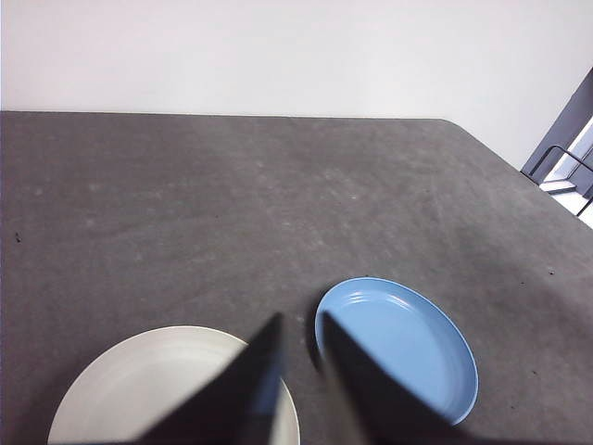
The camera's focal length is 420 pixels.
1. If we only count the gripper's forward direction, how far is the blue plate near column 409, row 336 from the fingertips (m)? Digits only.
0.340
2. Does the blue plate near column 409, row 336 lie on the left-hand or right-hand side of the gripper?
right
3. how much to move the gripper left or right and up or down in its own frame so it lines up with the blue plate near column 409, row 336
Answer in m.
right by 0.131, down by 0.247
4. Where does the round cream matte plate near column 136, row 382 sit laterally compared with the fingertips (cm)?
left by 15.6
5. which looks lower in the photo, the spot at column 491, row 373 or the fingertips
the spot at column 491, row 373
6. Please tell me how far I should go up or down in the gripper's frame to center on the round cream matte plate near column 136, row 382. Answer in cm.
down by 20.6
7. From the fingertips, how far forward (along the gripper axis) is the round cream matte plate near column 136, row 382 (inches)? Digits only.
8.3
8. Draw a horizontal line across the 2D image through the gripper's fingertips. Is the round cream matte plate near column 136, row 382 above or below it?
below
